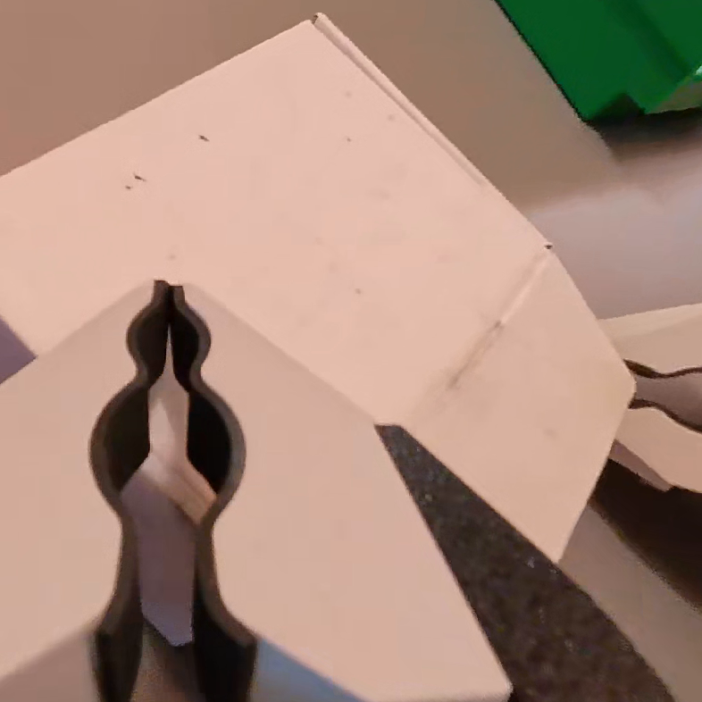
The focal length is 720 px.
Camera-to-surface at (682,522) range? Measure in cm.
31.0
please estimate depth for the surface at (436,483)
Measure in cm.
9.3
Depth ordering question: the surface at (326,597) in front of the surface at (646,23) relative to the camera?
yes
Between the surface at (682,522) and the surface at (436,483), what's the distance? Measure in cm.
24.7
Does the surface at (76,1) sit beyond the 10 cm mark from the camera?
yes
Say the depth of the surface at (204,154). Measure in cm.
17.3
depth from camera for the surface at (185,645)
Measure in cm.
17.2
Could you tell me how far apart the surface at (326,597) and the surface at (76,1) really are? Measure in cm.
25.5
